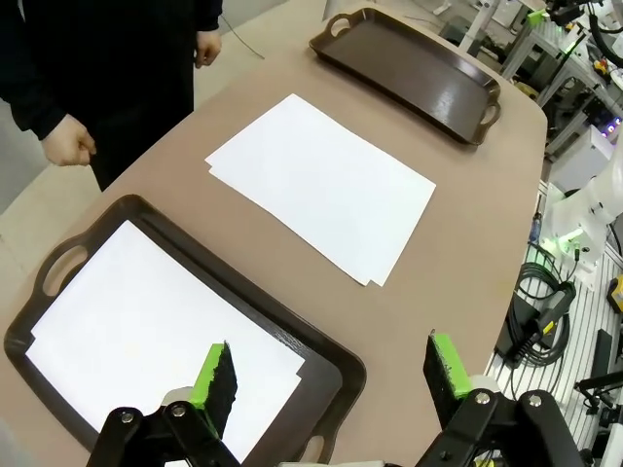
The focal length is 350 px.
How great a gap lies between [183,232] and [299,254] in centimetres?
15.7

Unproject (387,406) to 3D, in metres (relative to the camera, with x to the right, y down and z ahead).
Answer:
(0.092, 0.199, 0.410)

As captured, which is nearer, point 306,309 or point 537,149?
point 306,309

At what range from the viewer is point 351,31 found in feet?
2.255

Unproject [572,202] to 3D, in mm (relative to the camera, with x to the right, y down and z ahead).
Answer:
(646, -118, 713)

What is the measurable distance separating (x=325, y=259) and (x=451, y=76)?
0.556m

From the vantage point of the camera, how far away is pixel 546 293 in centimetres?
71.7

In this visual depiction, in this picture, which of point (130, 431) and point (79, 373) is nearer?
point (130, 431)

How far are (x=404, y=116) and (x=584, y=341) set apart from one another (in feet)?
2.401

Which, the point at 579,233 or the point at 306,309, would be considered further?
the point at 579,233

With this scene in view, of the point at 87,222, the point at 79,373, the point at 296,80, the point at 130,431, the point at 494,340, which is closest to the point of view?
the point at 130,431

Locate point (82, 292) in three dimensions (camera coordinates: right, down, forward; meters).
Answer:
(-0.301, 0.055, 0.382)

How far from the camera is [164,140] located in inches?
19.44

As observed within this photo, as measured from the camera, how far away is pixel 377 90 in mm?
629

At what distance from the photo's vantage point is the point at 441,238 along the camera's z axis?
0.524 m

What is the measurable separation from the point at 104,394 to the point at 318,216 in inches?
14.60

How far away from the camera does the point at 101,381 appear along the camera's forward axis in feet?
1.141

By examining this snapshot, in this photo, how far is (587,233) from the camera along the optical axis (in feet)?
2.272

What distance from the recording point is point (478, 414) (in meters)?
0.083

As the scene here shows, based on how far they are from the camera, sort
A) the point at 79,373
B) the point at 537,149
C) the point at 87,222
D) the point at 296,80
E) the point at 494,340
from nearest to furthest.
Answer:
the point at 79,373 < the point at 87,222 < the point at 494,340 < the point at 296,80 < the point at 537,149

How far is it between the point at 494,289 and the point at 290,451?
0.389 meters

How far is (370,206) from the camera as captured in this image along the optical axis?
51.9 centimetres

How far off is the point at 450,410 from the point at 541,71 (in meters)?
2.863
